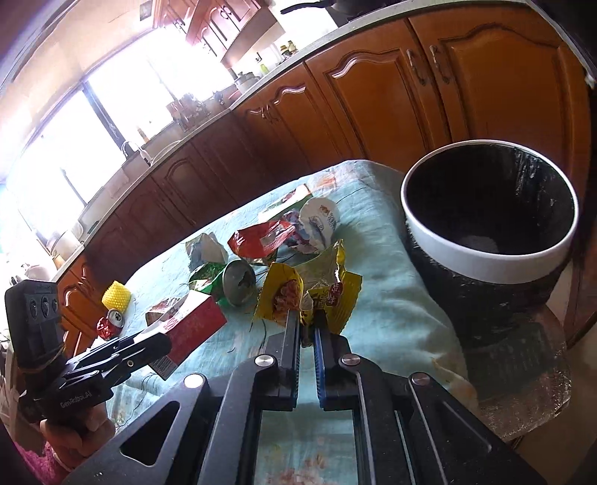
Question: Between the spot at column 138, row 234 and the spot at column 386, row 230, which is nearer the lens?
Answer: Comparing how far the spot at column 386, row 230 and the spot at column 138, row 234 are from the camera, the nearer is the spot at column 386, row 230.

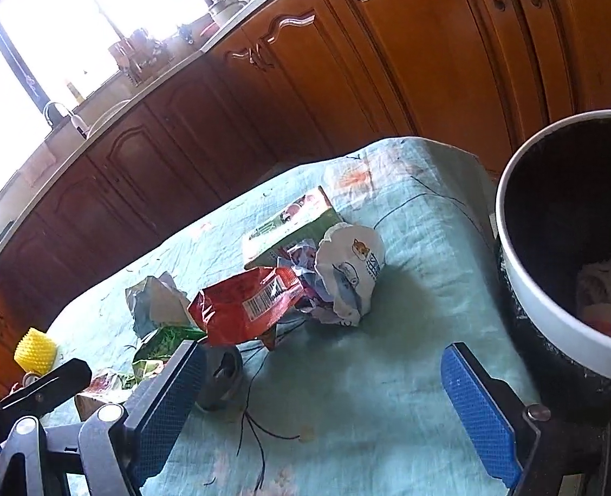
Question: Between the spot at column 213, row 117 and the spot at column 487, row 91, which is nearer the lens?
Answer: Comparing how far the spot at column 487, row 91 and the spot at column 213, row 117 are from the camera, the nearer is the spot at column 487, row 91.

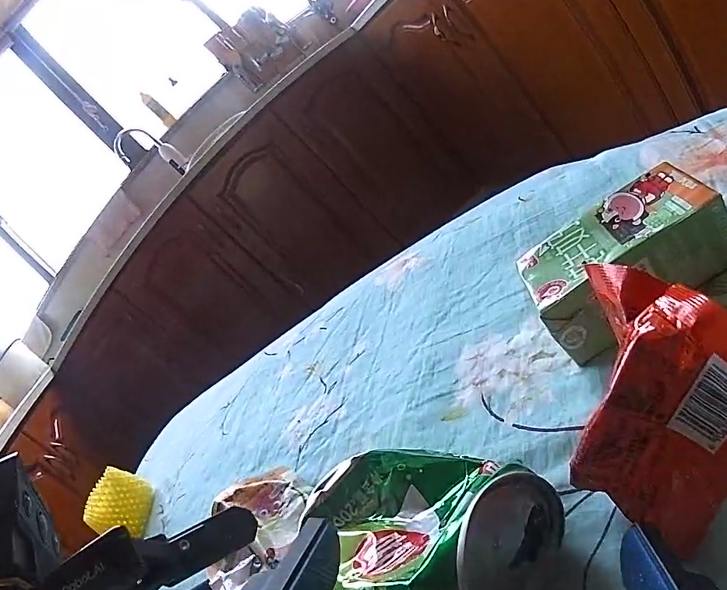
Question: Between the spot at column 548, row 320 and the spot at column 699, row 307, which is nearer the lens?
Answer: Comparing how far the spot at column 699, row 307 and the spot at column 548, row 320 are from the camera, the nearer is the spot at column 699, row 307.

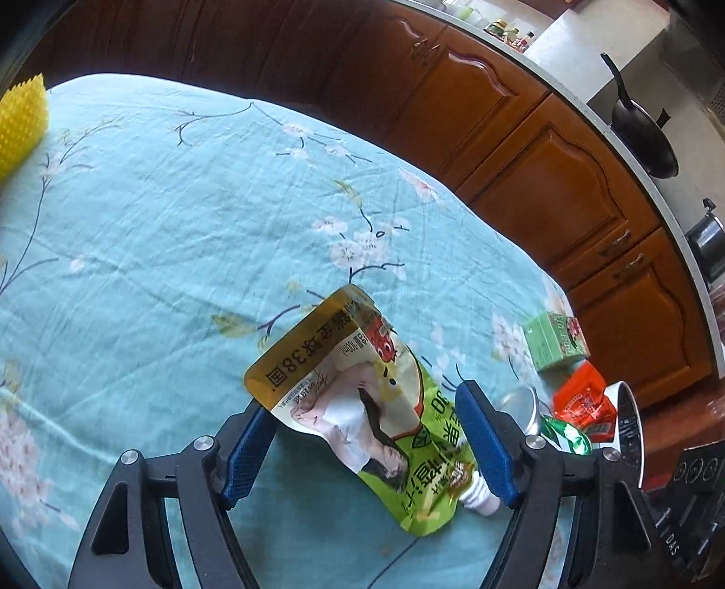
Question: Between the spot at column 188, row 134 and the spot at column 195, row 423, which is nearer the lens?
Answer: Comparing how far the spot at column 195, row 423 and the spot at column 188, row 134 are from the camera, the nearer is the spot at column 195, row 423.

